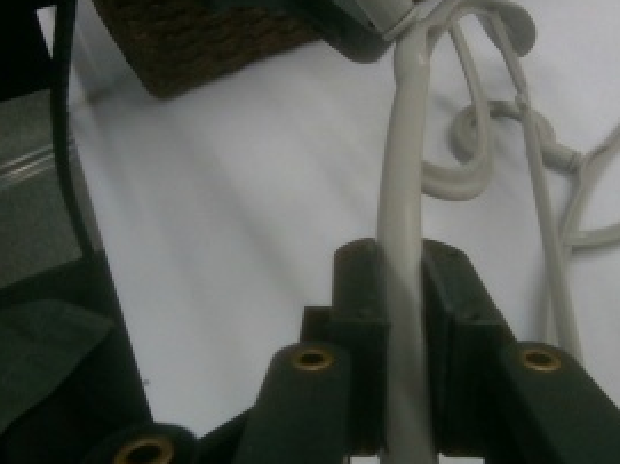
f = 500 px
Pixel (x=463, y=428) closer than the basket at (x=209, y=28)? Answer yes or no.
Yes
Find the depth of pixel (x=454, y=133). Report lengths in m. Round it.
0.32
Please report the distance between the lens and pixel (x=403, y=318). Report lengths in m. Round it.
0.09
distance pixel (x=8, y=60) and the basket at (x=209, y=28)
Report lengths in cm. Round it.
115
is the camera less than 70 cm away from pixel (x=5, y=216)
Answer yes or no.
No
